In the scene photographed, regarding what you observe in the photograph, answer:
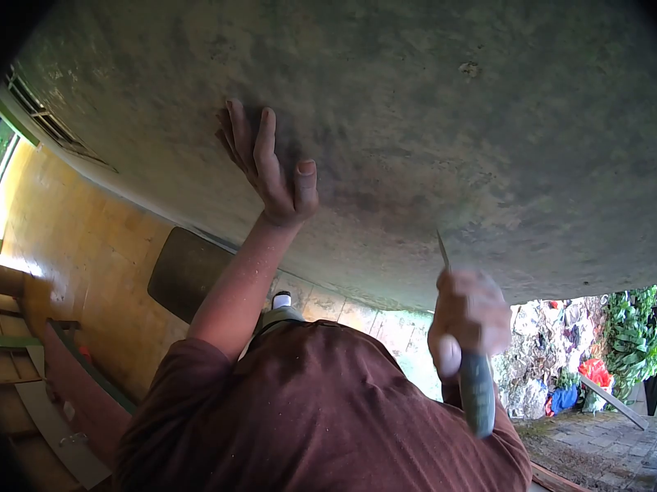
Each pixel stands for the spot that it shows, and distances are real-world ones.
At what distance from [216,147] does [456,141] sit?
281 mm

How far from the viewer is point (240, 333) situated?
1.012ft

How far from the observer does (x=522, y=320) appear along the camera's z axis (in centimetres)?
141.1

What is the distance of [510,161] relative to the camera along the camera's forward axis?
0.422 feet

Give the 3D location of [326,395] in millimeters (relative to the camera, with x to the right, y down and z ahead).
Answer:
(-4, 156, 230)

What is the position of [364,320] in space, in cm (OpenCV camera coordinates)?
(21.4, 44.5, 144.6)

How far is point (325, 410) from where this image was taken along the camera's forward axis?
0.204 m

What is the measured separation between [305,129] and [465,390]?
0.794ft

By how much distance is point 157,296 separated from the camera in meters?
1.035

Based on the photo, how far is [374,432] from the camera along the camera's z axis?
0.607 feet

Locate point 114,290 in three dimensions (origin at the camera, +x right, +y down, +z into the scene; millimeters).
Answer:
(-1593, 300, 1340)

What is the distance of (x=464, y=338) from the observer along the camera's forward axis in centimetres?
15.4

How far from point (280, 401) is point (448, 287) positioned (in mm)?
181

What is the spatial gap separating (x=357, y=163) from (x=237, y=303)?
0.726 feet

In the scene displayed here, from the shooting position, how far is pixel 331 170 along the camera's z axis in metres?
0.245

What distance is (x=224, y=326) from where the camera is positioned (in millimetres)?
298

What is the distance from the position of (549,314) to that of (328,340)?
7.305 feet
